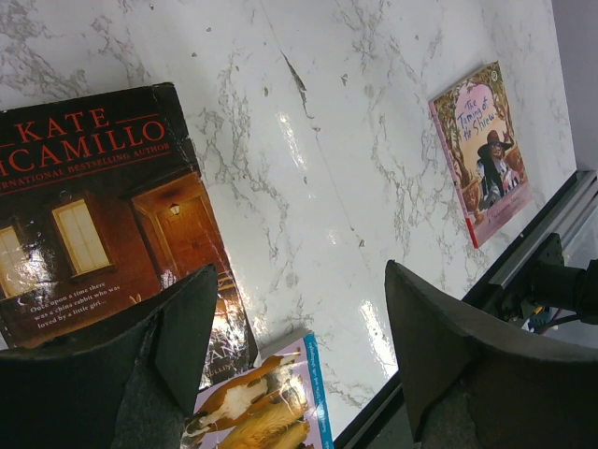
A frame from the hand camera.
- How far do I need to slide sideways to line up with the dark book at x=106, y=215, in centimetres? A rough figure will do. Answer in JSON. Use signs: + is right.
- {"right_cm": -11}
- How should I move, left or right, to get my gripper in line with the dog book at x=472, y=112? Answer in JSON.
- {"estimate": "right"}
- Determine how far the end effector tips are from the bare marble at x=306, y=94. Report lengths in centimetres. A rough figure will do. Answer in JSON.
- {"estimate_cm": 21}
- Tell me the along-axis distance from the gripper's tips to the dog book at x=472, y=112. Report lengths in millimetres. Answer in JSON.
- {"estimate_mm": 301}
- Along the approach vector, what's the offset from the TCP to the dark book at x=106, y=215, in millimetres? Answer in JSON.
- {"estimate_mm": 59}
